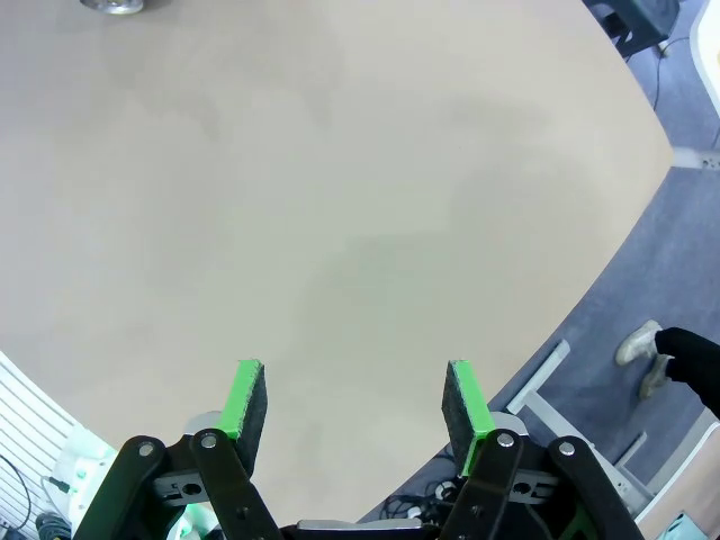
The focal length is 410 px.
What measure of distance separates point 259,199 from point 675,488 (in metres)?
1.108

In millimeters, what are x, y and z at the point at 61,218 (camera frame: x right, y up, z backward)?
(-229, 46, -247)

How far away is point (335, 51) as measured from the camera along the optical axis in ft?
0.852

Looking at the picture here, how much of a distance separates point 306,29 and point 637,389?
202.3cm

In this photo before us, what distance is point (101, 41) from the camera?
0.724 ft

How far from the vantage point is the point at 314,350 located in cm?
31.1

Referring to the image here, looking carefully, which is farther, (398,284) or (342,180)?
(398,284)

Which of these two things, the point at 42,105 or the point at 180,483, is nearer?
the point at 180,483

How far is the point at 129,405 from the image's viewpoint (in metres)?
0.292

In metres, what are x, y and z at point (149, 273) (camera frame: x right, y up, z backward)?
(-0.157, 0.004, -0.272)

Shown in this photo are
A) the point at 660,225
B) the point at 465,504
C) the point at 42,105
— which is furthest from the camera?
the point at 660,225

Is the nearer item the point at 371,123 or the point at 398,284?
the point at 371,123

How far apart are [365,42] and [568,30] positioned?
192 millimetres

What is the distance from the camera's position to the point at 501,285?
330 millimetres

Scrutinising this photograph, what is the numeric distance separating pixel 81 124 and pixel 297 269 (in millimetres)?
202

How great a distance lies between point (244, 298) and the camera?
0.291 m

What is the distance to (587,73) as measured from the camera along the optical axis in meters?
0.298

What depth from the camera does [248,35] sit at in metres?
0.245

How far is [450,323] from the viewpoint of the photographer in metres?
0.329

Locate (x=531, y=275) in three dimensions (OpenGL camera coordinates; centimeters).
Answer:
(14.7, 0.3, -33.3)

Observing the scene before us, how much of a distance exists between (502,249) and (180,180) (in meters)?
0.255

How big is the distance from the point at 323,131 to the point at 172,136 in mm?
108

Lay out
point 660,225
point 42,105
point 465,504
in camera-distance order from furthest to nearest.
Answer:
1. point 660,225
2. point 42,105
3. point 465,504
